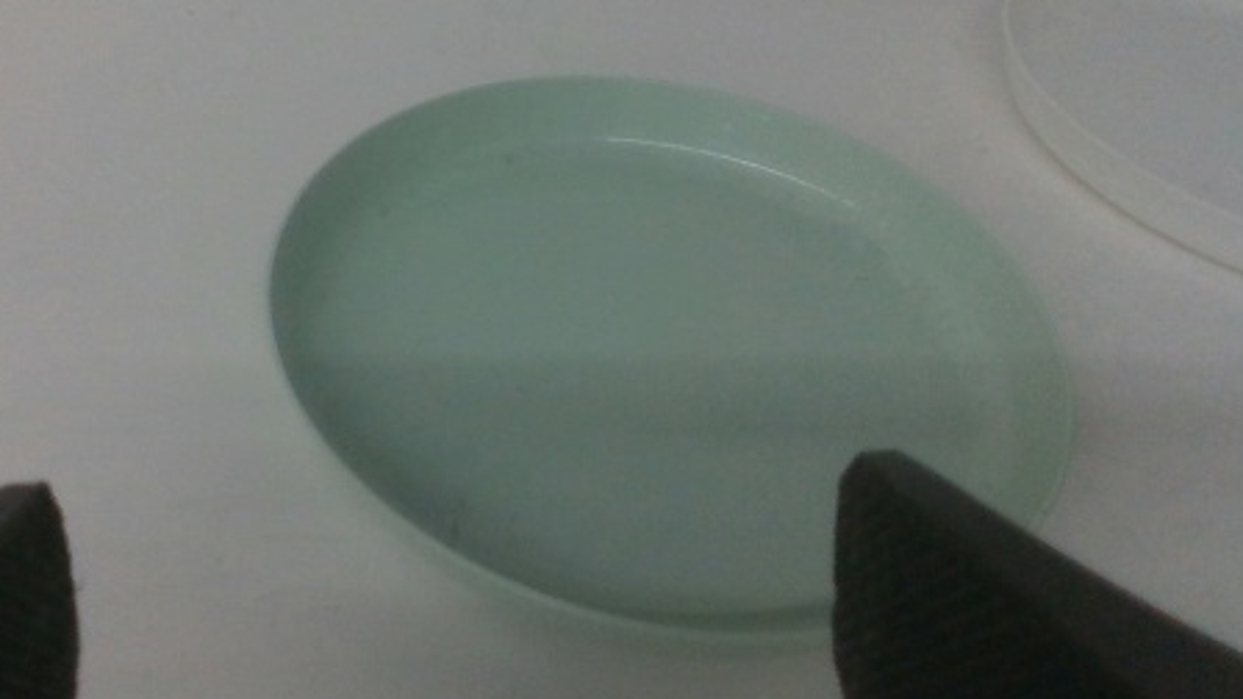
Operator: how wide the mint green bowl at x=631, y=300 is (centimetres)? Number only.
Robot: 18.1
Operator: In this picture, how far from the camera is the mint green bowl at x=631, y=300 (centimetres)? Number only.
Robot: 31.6
